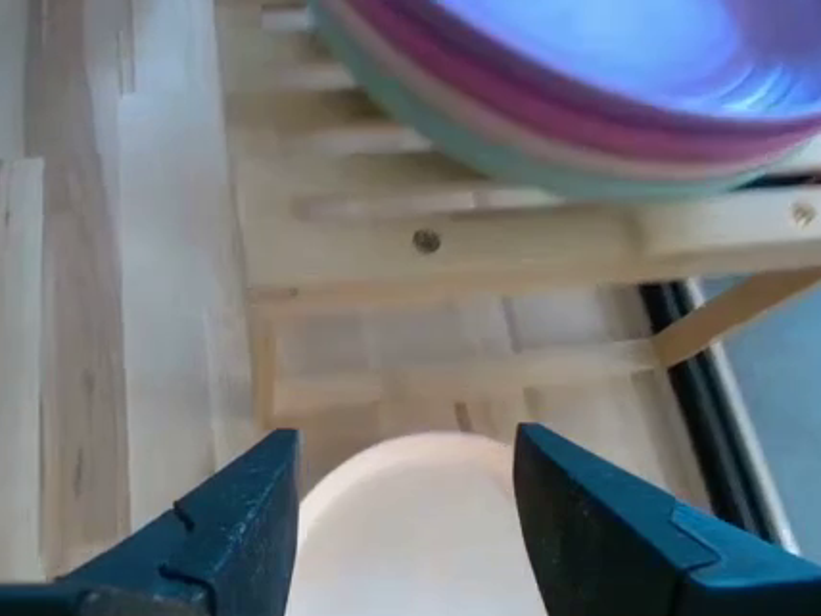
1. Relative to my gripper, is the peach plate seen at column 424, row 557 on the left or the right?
right
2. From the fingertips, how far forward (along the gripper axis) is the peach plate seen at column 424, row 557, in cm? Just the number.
17.0
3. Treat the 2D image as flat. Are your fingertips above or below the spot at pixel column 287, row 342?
below
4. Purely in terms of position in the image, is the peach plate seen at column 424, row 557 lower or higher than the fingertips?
lower
